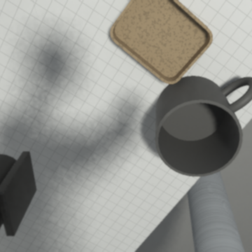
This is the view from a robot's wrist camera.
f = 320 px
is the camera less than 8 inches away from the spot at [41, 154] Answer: No.
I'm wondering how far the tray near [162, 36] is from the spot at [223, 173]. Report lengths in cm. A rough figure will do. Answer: Around 107 centimetres.
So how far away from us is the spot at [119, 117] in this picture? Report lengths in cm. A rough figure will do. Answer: Around 41 centimetres.
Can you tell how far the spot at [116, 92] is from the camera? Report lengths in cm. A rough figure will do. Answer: Around 40 centimetres.
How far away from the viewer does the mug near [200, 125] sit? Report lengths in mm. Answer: Around 404 millimetres.
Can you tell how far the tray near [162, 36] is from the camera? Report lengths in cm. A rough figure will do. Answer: Around 36 centimetres.
